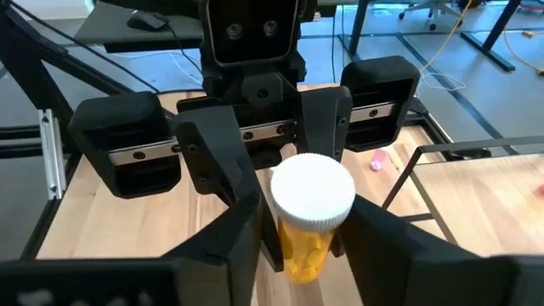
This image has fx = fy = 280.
jaw tip to the orange medicine bottle distance ... 2.5 centimeters
